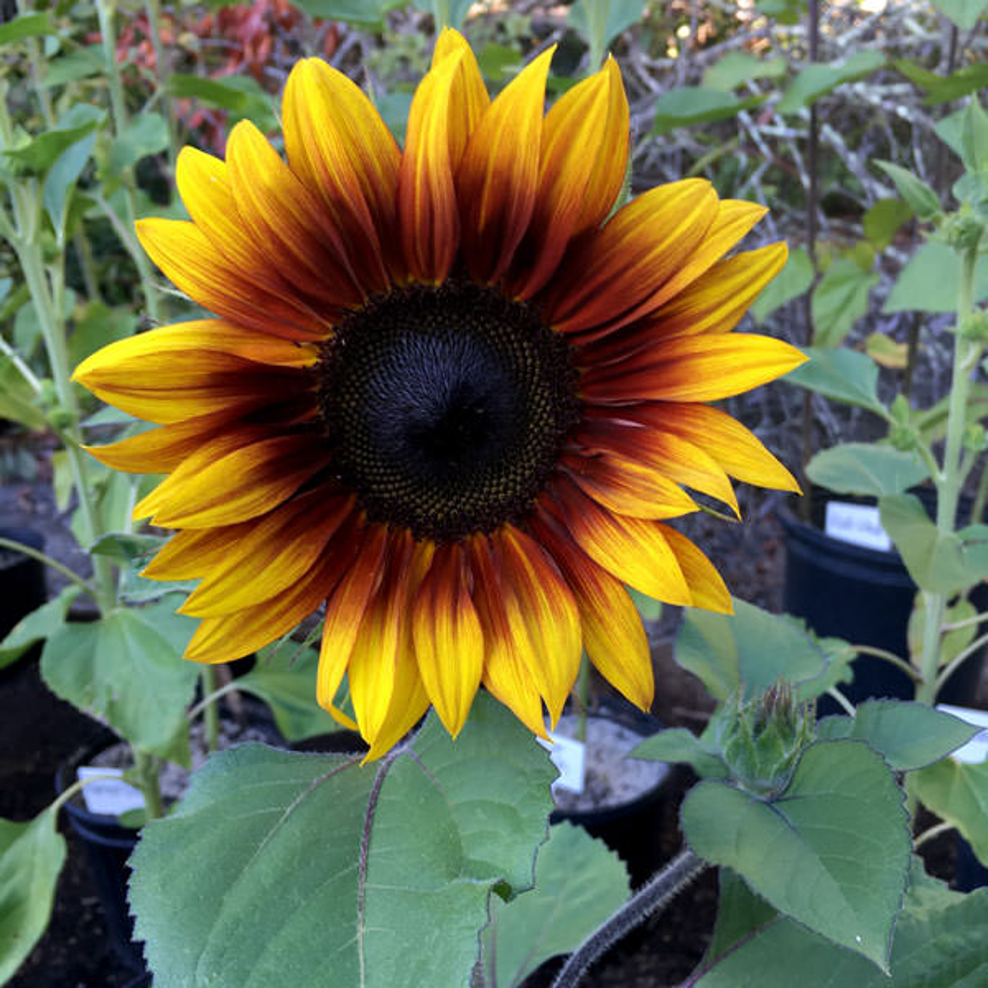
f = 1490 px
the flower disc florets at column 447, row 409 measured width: 0.06 m
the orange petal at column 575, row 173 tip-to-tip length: 0.05 m
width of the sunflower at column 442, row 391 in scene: 0.14 m
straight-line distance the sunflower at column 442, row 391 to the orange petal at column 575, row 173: 0.06 m
